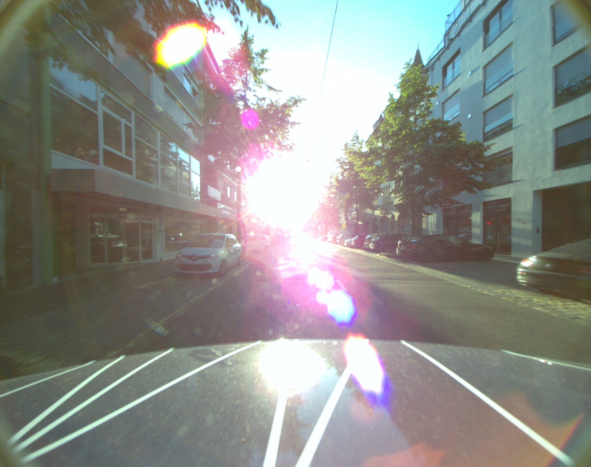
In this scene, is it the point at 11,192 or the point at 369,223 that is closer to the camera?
the point at 11,192

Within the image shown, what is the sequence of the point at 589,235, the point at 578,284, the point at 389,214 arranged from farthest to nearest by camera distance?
the point at 389,214, the point at 589,235, the point at 578,284

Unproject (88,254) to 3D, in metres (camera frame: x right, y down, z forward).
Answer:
(-8.61, 0.77, 8.57)

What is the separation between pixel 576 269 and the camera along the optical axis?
13.2ft

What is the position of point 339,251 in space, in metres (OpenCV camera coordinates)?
(3.80, 1.40, 18.35)

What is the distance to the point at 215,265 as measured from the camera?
707 centimetres

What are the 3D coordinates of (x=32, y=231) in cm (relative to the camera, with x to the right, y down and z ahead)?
(-684, -11, 537)

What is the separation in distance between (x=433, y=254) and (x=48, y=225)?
14.3 metres

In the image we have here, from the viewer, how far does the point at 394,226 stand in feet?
87.0

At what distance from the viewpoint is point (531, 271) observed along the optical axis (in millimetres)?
4765

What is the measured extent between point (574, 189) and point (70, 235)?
21595 mm

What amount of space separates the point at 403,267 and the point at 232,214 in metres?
17.0

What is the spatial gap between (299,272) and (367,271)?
2.91m

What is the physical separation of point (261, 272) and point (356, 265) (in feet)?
16.0

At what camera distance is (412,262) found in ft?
36.8

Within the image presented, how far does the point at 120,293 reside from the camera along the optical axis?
18.3 feet

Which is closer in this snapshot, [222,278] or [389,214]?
[222,278]

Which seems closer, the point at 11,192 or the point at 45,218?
the point at 11,192

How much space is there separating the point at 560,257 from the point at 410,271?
471cm

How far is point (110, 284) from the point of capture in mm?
6475

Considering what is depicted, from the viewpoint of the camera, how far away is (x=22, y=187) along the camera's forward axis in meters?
5.17

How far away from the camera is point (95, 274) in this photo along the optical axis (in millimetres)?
7767

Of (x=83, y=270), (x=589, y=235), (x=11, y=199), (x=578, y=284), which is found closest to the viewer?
(x=578, y=284)
